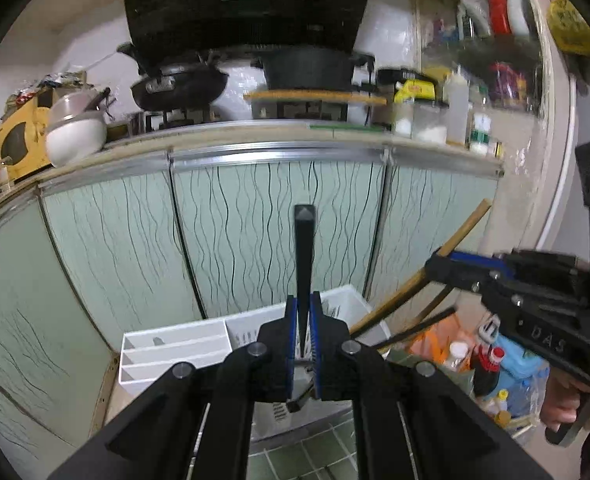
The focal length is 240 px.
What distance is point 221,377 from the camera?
0.063 metres

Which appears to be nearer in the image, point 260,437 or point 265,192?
point 260,437

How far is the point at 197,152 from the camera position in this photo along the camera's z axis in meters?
0.415

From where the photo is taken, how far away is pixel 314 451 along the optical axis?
22.0 cm

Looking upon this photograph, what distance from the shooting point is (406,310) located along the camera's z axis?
0.699 m

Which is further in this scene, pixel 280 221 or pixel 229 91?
pixel 229 91

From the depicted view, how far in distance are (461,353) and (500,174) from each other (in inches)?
22.45

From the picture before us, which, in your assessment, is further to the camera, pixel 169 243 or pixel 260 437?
pixel 169 243

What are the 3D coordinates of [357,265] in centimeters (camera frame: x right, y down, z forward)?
(15.9, 6.5, 59.2)

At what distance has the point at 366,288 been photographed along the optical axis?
623mm

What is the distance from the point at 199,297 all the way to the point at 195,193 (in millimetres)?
275

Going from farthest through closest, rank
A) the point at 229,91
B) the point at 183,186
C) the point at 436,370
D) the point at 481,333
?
the point at 229,91 > the point at 481,333 > the point at 183,186 > the point at 436,370

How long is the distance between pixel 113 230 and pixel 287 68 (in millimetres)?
623

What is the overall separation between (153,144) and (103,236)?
26.3cm

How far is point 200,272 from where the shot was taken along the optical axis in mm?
541

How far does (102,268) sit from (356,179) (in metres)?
0.676

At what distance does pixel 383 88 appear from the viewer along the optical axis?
2.323ft

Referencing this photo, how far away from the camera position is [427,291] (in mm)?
673

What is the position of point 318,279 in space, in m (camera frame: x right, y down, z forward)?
(0.060, 0.098, 0.595)

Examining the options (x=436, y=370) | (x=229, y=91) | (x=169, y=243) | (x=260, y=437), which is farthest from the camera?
(x=229, y=91)

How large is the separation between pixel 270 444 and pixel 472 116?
902 millimetres

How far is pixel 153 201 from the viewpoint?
1.446 feet

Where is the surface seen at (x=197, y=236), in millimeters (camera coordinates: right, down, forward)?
(-215, -8, 496)
